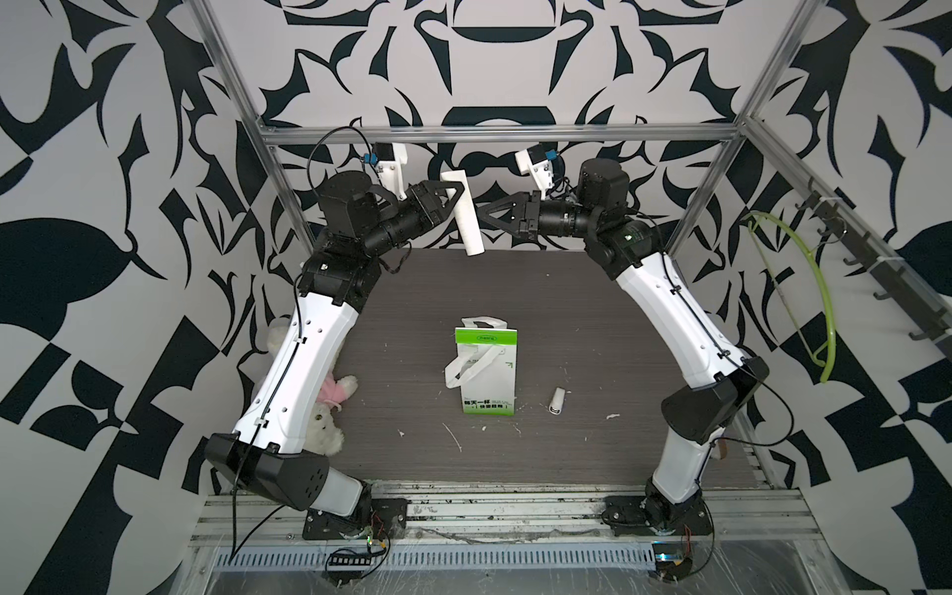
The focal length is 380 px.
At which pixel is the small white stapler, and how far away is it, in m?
(556, 405), 0.878 m
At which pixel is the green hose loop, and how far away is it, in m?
(749, 216), 0.908 m
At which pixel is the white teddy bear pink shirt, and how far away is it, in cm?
(324, 433), 79.9 cm
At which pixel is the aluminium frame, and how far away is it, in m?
(743, 131), 0.915 m
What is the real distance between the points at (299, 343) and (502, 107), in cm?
74.1
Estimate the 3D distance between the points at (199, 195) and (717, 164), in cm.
124.0
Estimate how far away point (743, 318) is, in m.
0.95
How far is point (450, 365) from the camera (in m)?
0.70
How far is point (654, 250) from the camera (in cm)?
52.4
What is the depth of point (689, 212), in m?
1.14
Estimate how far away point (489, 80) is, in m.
0.86
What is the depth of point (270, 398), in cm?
41.4
